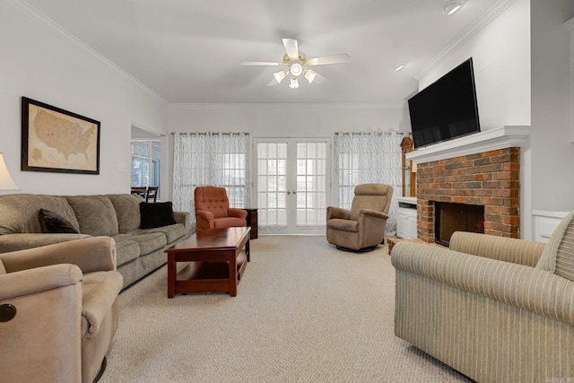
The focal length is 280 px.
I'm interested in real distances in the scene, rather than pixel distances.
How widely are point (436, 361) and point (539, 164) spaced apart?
6.59 ft

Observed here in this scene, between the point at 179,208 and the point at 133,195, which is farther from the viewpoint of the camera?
the point at 179,208

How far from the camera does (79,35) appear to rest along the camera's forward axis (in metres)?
3.12

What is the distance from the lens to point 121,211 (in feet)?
11.7

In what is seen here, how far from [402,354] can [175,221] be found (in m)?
3.34

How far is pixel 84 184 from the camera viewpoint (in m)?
3.43

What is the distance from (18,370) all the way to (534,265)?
7.69 feet

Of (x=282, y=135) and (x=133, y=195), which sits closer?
(x=133, y=195)

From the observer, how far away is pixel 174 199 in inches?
220

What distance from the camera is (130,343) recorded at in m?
1.72

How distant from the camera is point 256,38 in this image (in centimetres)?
314

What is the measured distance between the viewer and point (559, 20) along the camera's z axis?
2.45 metres

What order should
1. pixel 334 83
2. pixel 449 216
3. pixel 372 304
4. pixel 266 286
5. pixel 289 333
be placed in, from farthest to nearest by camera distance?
pixel 334 83 > pixel 449 216 > pixel 266 286 > pixel 372 304 > pixel 289 333

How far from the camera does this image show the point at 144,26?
2938mm

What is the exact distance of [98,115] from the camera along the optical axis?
3.64 metres

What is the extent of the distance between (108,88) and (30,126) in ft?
4.78

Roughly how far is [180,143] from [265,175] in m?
1.83

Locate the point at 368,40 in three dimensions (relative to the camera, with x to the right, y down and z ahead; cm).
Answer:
(93, -173, 321)

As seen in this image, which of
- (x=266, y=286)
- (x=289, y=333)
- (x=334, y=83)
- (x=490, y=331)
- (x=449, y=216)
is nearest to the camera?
(x=490, y=331)

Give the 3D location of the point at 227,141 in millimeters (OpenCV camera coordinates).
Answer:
(-1204, -1014, 5641)

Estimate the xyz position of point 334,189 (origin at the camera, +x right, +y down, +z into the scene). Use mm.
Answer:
(954, -36, 5664)

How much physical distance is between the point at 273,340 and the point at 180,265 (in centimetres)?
212

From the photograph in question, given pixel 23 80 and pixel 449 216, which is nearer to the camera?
pixel 23 80
